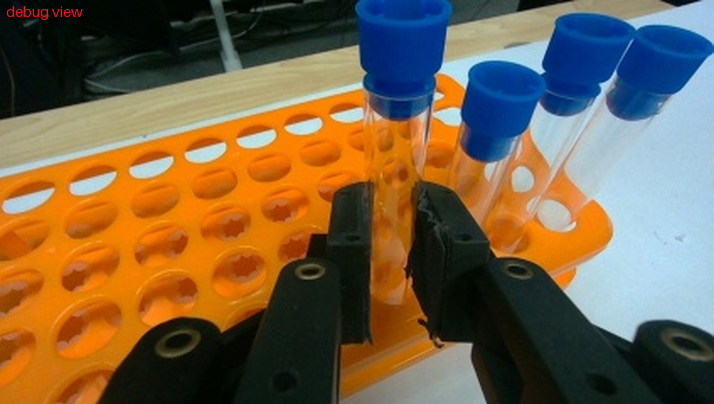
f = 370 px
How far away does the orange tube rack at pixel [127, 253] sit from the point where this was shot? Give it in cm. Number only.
12.6
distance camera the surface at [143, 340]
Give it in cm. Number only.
5.9
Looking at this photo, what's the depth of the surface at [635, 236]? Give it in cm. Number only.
18.9
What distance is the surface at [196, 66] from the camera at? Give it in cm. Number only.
155.6
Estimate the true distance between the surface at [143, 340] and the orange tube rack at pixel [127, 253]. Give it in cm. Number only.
8.1
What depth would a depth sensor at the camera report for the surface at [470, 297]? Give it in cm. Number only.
7.7
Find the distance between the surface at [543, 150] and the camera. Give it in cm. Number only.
10.1
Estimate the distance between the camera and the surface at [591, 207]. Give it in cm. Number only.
13.9
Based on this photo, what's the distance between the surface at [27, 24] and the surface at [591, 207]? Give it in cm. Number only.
168.7
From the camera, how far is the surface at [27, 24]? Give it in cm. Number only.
119.8
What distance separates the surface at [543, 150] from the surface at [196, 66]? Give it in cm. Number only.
173.0
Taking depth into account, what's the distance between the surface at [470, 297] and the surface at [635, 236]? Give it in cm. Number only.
16.5
